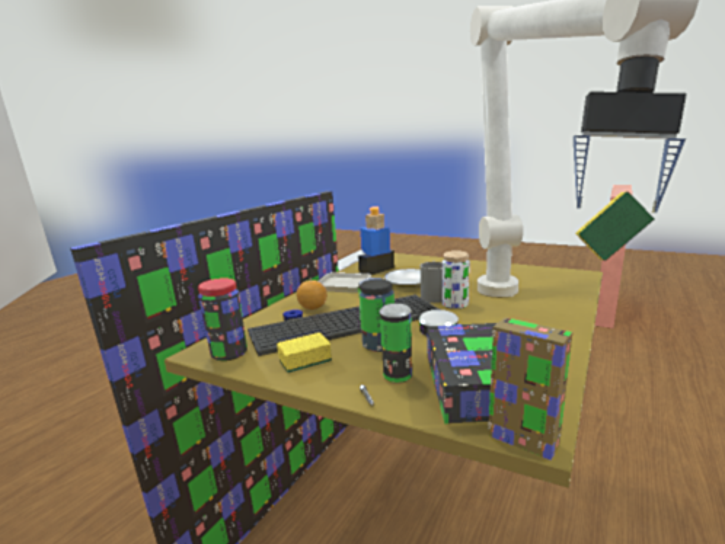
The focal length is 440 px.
Query: Find the real distance, not the image one, between the tray seen at <342, 281> and the block seen at <374, 240>. Answer in a sentence.
Result: The distance is about 16.1 cm.
Query: Estimate how far the sponge seen at <304, 352> lies from the surface at <430, 323> in the physical scene. Tell me briefly.
Result: About 27.0 cm apart.
Query: Which lies at the greater depth: the sponge seen at <304, 352> or the block seen at <374, 240>? Tell me briefly.
Result: The block, I'd say.
Query: depth from camera for the tray seen at <342, 281>
Tell me briefly.
Result: Depth: 133.6 cm.
Query: What's the distance from my viewpoint to the surface at <281, 387>? Tell me briefly.
Result: Close to 78.1 cm.
Query: Depth reading at the surface at <552, 396>? Tell me briefly.
Result: Maybe 53.3 cm.
Query: What's the depth to the surface at <176, 275>? Tell me briefly.
Result: About 114.8 cm from the camera.
Query: Depth to the surface at <399, 277>, please. Tell me briefly.
Result: 132.1 cm, roughly.
